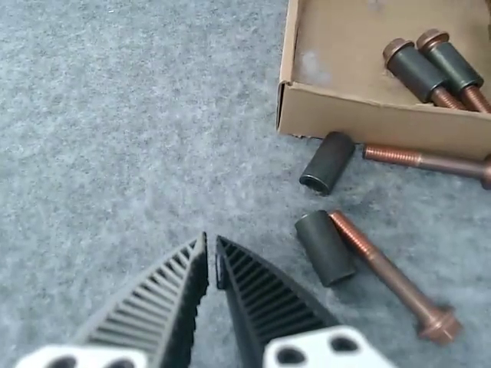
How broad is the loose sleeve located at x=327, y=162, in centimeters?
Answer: The loose sleeve located at x=327, y=162 is approximately 1.7 cm in width.
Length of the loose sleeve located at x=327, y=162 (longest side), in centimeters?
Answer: Along its longest axis, the loose sleeve located at x=327, y=162 measures 3.5 cm.
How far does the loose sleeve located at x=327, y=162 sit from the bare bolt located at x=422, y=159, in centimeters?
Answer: The straight-line distance between the bare bolt located at x=422, y=159 and the loose sleeve located at x=327, y=162 is 5.2 cm.
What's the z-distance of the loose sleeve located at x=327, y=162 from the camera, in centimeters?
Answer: The distance from the camera to the loose sleeve located at x=327, y=162 comes out to 17.6 cm.
